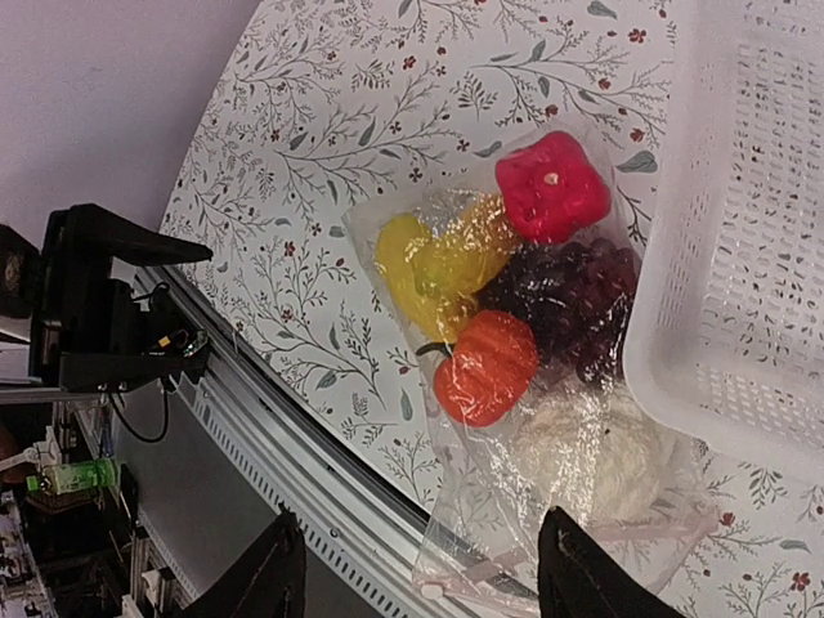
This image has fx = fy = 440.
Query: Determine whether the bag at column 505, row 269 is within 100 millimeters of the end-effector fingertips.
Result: No
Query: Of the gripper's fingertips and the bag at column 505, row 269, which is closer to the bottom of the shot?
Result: The gripper's fingertips
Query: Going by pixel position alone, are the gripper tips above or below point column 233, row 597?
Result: Above
